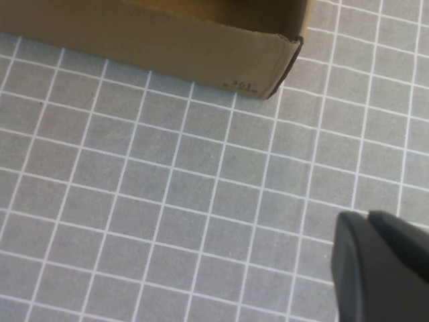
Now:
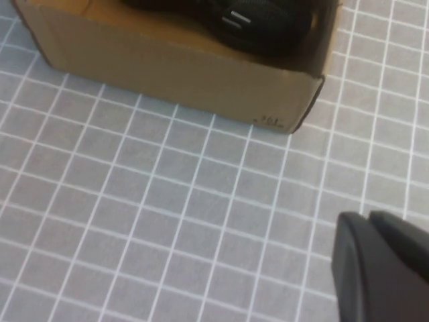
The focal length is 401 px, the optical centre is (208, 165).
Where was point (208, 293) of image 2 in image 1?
[195, 287]
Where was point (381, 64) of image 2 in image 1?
[376, 13]
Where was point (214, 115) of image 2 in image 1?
[193, 83]
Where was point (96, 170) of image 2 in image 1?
[62, 155]
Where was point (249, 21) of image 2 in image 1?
out of view
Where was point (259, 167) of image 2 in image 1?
[245, 142]
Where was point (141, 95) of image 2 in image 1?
[107, 62]
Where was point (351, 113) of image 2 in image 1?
[345, 74]
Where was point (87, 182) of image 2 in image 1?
[52, 170]
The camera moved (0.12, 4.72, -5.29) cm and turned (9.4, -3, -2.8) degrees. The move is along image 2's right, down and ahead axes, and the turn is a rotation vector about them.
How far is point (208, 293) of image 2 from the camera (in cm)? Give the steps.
Same point in image 1: (195, 287)
Lens distortion: small
Corrected for the turn = (195, 287) rotated by (-9.4, 3, 2.8) degrees = (208, 363)
Parallax in y = 363 - 293 = 70 px
Pixels from centre = 363 - 165 = 198 px
Depth = (focal length * move down - pixels from centre * move ahead) / parallax = (401 * 4.72 - 198 * (-5.29)) / 70 = (1892.72 - (-1047.42)) / 70 = 2940.14 / 70 = 42.0 cm
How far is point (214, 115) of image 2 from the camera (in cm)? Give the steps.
Same point in image 1: (193, 83)
Lens distortion: small
Corrected for the turn = (193, 83) rotated by (-9.4, 3, 2.8) degrees = (216, 150)
Parallax in y = 150 - 115 = 35 px
Pixels from centre = 150 - 165 = -15 px
Depth = (focal length * move down - pixels from centre * move ahead) / parallax = (401 * 4.72 - (-15) * (-5.29)) / 35 = (1892.72 - 79.35) / 35 = 1813.37 / 35 = 51.8 cm
